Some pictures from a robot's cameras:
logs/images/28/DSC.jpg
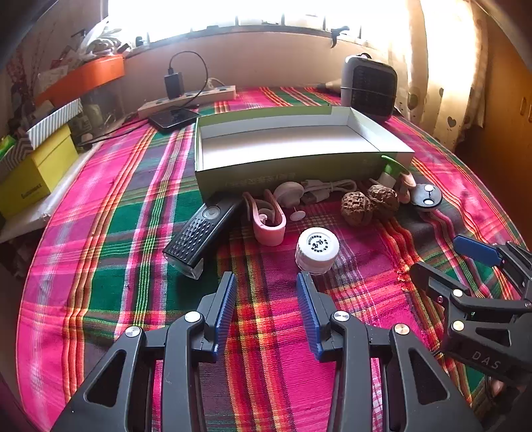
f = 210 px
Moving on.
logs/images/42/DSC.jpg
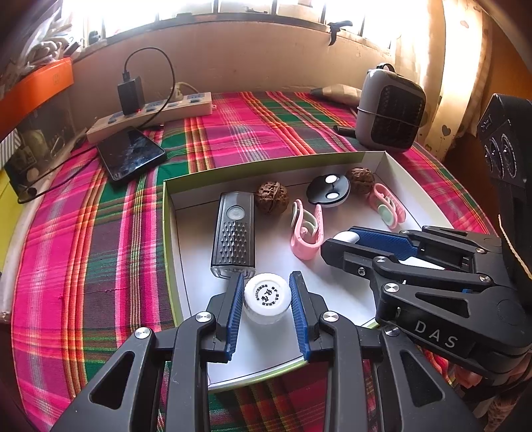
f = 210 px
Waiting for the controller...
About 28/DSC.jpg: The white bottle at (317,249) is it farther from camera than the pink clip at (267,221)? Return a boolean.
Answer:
false
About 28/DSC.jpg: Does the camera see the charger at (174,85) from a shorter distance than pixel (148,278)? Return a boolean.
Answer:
false
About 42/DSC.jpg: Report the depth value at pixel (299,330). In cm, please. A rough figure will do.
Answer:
8 cm or so.
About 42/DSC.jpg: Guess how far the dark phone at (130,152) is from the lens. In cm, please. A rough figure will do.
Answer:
It's roughly 22 cm from the lens.
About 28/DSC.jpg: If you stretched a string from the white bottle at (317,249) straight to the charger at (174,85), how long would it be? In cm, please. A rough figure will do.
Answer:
About 51 cm.
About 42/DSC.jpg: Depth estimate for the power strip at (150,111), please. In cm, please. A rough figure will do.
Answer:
Close to 28 cm.
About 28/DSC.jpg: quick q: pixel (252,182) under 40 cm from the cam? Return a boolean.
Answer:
true
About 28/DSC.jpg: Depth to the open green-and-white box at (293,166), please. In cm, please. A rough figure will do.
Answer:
I'd estimate 17 cm.
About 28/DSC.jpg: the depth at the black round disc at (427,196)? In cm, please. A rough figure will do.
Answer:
16 cm or so.
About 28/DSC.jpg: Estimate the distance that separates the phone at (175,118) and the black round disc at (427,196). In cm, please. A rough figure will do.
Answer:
roughly 42 cm
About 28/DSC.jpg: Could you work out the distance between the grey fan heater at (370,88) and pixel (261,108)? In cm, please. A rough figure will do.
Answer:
23 cm
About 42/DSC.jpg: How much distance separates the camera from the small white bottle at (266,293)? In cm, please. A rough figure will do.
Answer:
The depth is 11 cm.
